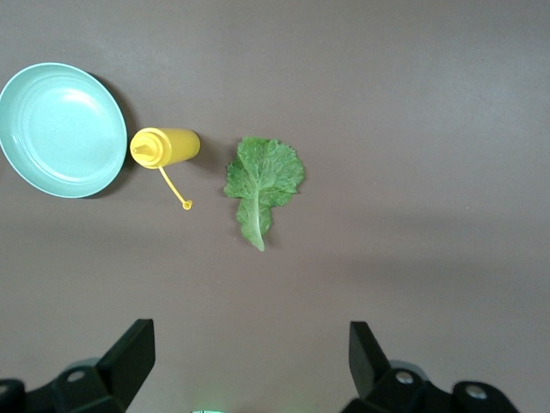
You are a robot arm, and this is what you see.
- How far forward until the jaws are level with the yellow squeeze bottle near (157, 148)?
[A] 22.4 cm
[B] 11.8 cm
- A
- How far off is the green lettuce leaf near (266, 171) from whoever took this picture?
[A] 71.9 cm
[B] 50.9 cm
- B
- left or right for the yellow squeeze bottle near (157, 148)
[A] right
[B] left
- B
- up/down in my cam frame to face the green lettuce leaf near (266, 171)
[A] down
[B] up
- B
- From what the wrist cam shows, up or down to be dead-on the yellow squeeze bottle near (157, 148)?
[A] down
[B] up
- B
